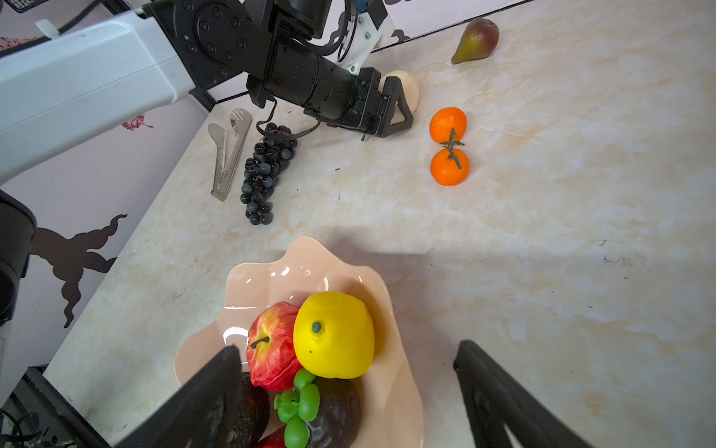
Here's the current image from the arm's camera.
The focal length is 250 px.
Question: Left or right: which direction should I push the brownish pear to widen its gap from the photo's centre line?
Answer: Right

Question: Which would be the incorrect pick if the instruction was 'take the one on the left in this view', the yellow lemon or the brownish pear?
Answer: The brownish pear

